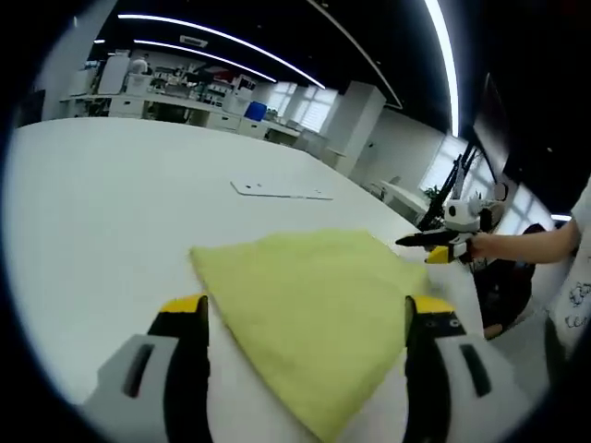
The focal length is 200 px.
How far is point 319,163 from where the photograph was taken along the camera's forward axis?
98.4 cm

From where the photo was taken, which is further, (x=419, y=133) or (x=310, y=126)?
(x=310, y=126)

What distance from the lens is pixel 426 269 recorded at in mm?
401

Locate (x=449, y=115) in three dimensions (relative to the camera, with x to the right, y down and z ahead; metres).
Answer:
(3.222, -2.261, 2.971)

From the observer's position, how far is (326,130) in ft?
14.39

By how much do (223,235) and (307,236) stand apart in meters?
0.13

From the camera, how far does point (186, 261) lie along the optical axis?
169mm

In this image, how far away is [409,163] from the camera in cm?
423.5

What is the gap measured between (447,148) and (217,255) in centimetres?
528.2

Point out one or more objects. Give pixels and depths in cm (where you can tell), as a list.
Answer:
- soft yellow-green cloth garment (309, 309): 18.7 cm
- broad white table (102, 212)
- thin pale flat sheet (280, 190): 43.6 cm

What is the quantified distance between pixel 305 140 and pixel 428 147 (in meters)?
3.41

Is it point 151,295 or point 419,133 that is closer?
point 151,295

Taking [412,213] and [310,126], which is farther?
[310,126]

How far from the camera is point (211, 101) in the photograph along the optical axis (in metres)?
4.75

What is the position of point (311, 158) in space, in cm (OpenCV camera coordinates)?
(4.5, -33.6, 106.6)

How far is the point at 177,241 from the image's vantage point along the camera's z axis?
0.18m

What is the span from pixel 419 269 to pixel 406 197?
75.94 inches

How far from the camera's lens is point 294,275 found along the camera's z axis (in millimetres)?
223
